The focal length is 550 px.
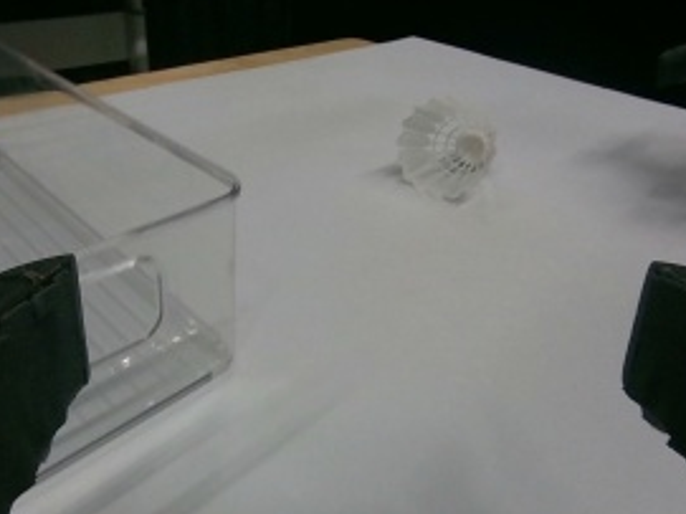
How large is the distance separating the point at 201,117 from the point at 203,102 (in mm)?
33

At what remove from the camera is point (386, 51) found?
640mm

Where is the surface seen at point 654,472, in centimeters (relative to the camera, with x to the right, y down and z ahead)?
(11.0, 7.6, 20.1)

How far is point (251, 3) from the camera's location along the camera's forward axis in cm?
186.5

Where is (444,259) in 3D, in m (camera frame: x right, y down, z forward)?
(0.053, 0.001, 0.298)

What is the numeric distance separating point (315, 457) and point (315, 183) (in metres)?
0.203

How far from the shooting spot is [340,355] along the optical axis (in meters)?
0.228

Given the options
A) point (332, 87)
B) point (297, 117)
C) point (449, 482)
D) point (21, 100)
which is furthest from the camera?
point (332, 87)

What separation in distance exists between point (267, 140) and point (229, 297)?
23.1cm

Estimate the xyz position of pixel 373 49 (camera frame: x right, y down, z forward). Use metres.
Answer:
(0.035, -0.243, 0.648)

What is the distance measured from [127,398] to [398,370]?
105mm

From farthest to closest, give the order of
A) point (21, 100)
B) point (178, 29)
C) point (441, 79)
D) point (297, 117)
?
point (178, 29)
point (441, 79)
point (297, 117)
point (21, 100)

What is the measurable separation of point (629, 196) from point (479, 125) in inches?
4.85

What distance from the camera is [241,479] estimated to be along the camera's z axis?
17.6 cm

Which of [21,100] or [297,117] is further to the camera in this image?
[297,117]

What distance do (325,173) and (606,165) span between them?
8.76 inches

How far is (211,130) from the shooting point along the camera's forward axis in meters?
0.401

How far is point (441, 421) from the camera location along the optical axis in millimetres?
207

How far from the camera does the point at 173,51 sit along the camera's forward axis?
1805 mm

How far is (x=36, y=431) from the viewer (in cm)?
7.2

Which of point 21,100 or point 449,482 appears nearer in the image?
point 449,482

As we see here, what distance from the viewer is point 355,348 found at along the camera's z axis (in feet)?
0.765

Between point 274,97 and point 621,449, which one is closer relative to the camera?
point 621,449
